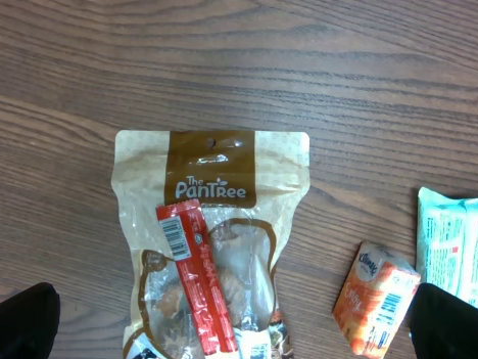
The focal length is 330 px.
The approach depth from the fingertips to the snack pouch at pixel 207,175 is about 16 cm.
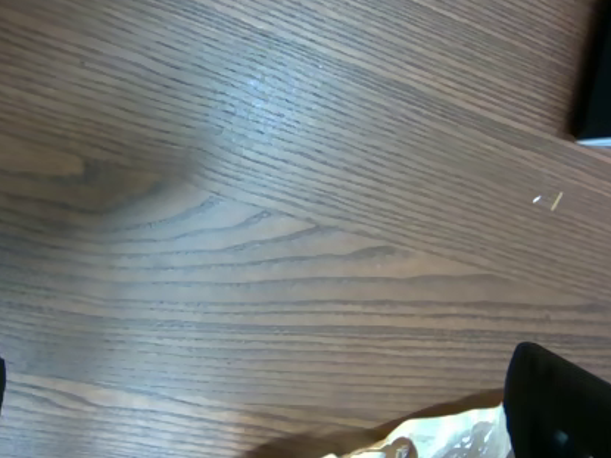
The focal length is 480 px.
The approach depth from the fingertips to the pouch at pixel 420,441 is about 16 cm.
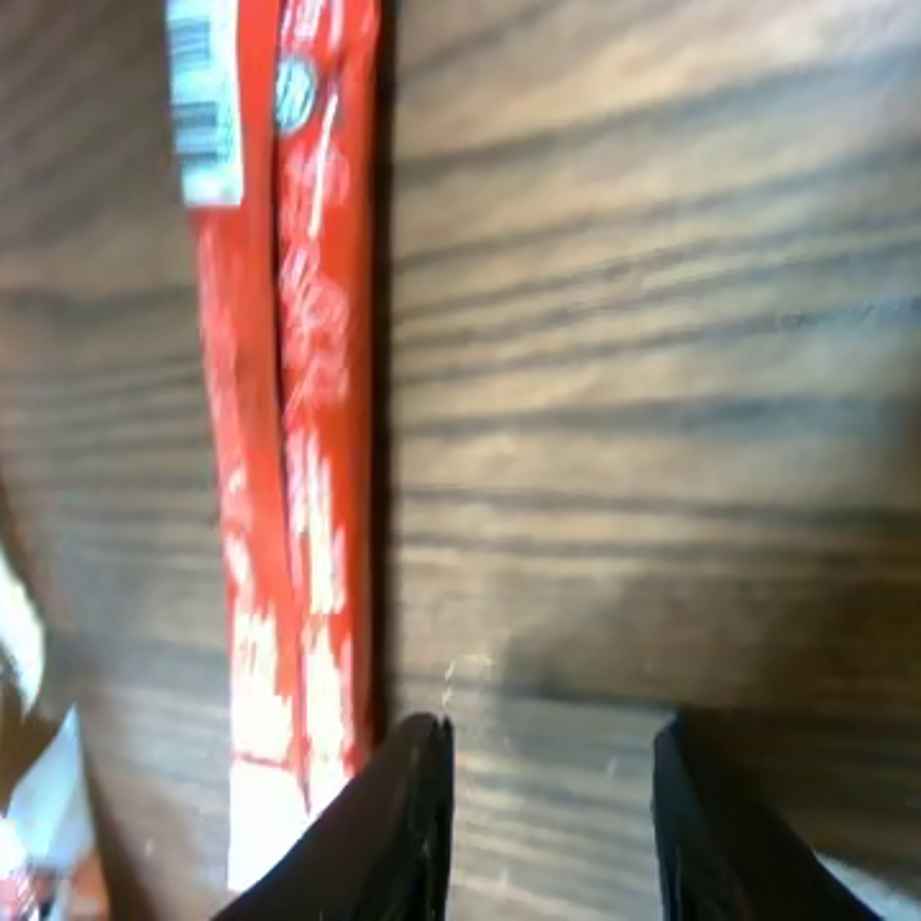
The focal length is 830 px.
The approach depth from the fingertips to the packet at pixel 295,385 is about 3 cm.
